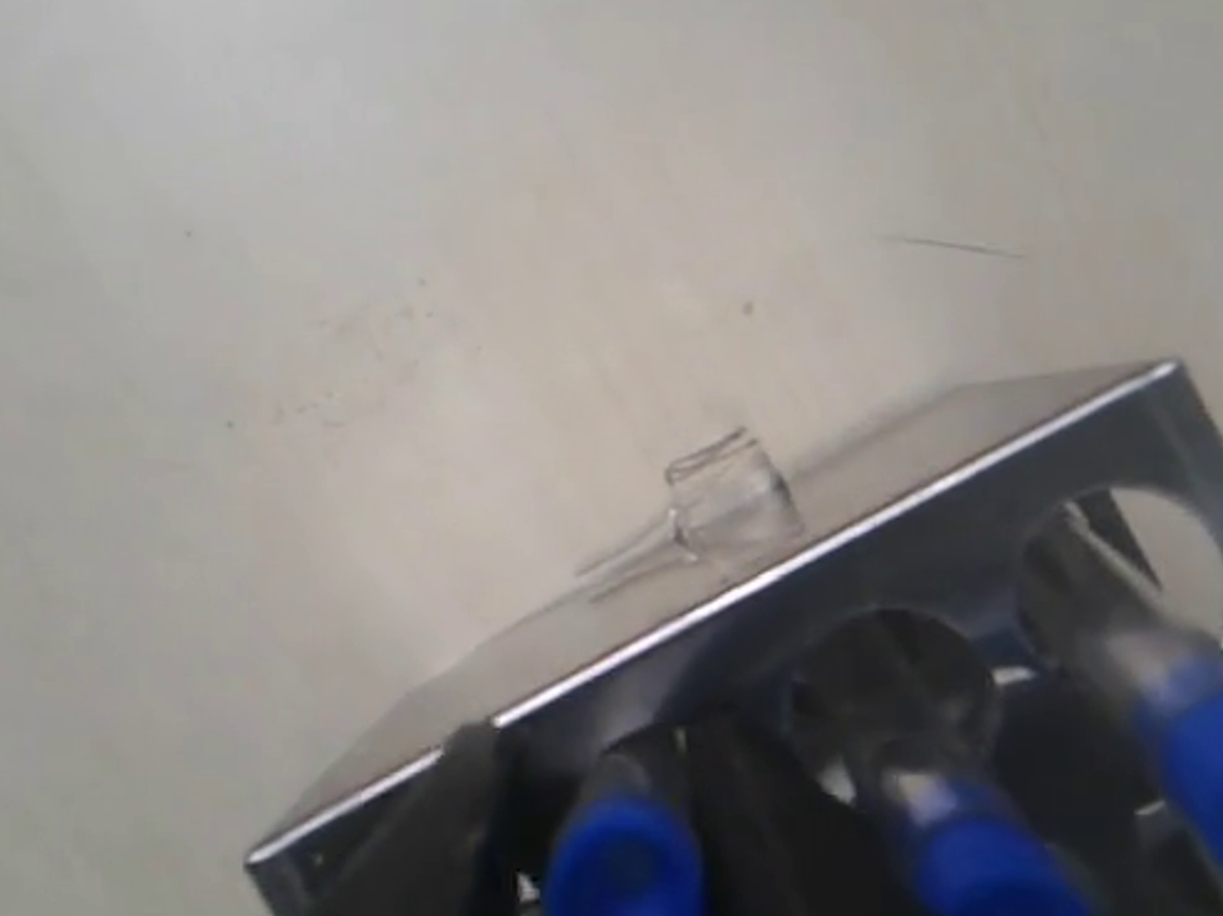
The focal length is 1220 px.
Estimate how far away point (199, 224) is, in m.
0.212
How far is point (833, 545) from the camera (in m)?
0.127
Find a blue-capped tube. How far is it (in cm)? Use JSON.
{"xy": [627, 887], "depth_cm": 9.7}
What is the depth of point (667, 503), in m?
0.211
